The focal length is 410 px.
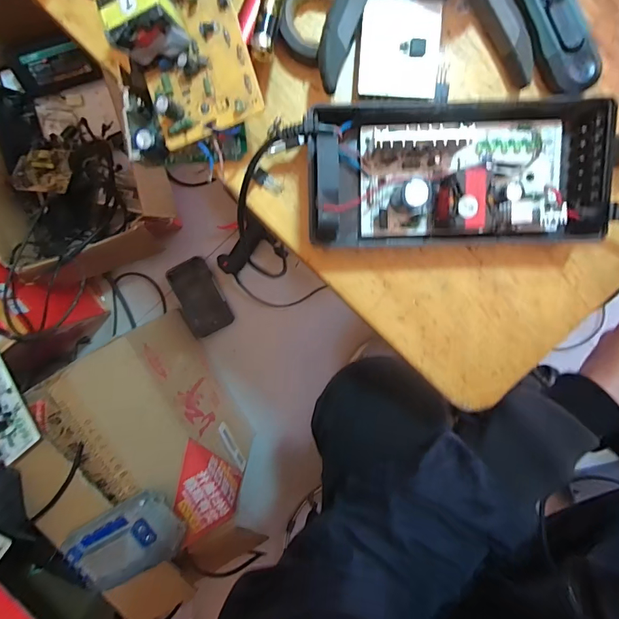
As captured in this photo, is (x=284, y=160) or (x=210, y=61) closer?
(x=210, y=61)

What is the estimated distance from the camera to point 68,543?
0.551 metres

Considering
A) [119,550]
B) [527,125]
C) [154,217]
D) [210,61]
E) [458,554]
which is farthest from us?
[154,217]

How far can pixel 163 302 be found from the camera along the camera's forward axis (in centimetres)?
84.6

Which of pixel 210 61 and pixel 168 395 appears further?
pixel 168 395

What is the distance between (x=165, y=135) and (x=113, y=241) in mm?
469

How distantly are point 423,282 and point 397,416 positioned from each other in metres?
0.147

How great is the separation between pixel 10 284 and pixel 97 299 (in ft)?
0.741

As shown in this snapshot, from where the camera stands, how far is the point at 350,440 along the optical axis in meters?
0.380

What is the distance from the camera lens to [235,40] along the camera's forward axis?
229 mm

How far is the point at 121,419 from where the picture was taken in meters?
0.559

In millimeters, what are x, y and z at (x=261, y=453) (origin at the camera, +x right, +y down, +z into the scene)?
(-102, 304, 861)

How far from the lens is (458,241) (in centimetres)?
28.0

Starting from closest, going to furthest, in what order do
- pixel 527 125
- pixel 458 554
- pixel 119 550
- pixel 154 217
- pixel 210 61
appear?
1. pixel 210 61
2. pixel 527 125
3. pixel 458 554
4. pixel 119 550
5. pixel 154 217

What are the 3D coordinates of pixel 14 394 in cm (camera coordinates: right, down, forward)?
(-39.5, 11.4, 54.0)

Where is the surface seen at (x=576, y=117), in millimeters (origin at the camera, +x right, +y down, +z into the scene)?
(169, -122, 262)

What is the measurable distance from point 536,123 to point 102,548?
0.663m

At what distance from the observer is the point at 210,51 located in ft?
0.761

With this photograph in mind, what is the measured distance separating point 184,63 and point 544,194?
233mm

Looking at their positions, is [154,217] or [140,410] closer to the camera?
[140,410]

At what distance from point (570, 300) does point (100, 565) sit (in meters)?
0.628

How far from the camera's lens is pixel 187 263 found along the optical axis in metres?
0.823

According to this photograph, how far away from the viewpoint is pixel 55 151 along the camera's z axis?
0.737 meters
